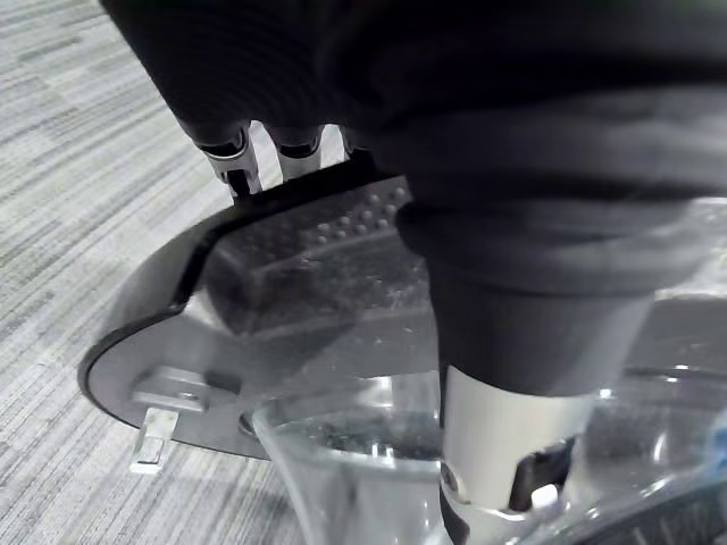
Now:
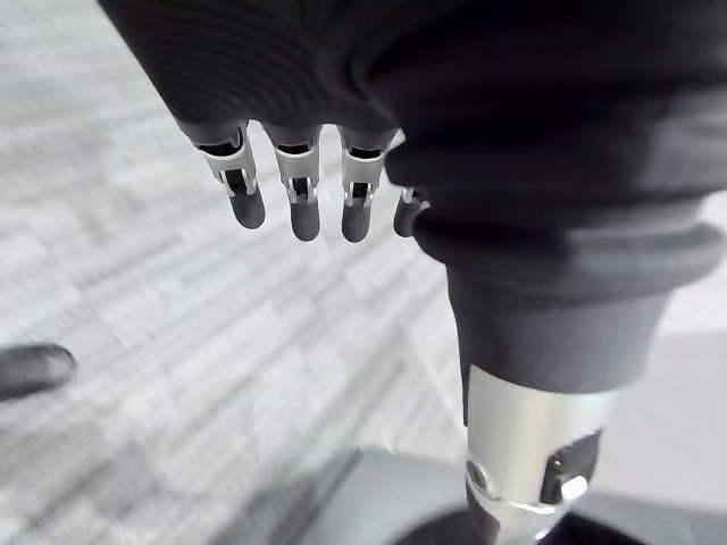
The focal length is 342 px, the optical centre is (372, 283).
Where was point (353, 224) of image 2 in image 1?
moved
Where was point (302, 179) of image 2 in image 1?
moved
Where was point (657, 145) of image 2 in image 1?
on the gripper
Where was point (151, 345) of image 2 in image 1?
[29, 469]
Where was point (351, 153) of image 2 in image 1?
moved
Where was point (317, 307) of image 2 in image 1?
hidden
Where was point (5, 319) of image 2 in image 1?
out of view
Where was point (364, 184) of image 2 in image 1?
moved
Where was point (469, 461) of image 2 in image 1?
on the gripper
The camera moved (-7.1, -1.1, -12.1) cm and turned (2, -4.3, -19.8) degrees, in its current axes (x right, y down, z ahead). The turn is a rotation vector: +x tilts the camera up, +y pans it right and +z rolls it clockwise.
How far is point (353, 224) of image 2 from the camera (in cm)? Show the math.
Match in image 1: it moved, so can't triangulate
Estimated depth ≈ 19.4 cm
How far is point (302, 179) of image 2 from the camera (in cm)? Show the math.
Match in image 1: it moved, so can't triangulate
Estimated depth ≈ 16.3 cm
